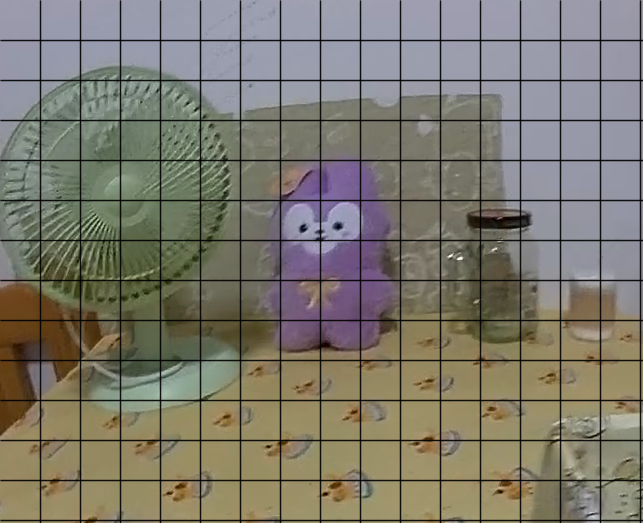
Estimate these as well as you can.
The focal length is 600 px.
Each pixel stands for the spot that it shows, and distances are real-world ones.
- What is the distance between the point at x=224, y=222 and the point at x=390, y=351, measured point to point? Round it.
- about 23 cm
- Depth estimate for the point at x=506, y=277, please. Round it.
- about 64 cm
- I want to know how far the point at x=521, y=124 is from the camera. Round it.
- about 71 cm
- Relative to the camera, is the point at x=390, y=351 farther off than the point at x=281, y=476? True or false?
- true
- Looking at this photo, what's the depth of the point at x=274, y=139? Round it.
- about 75 cm
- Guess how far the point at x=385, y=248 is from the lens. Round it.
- about 76 cm
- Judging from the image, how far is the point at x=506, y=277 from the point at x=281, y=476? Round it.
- about 35 cm
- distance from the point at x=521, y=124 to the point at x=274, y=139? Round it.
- about 31 cm
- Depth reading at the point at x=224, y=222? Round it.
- about 56 cm
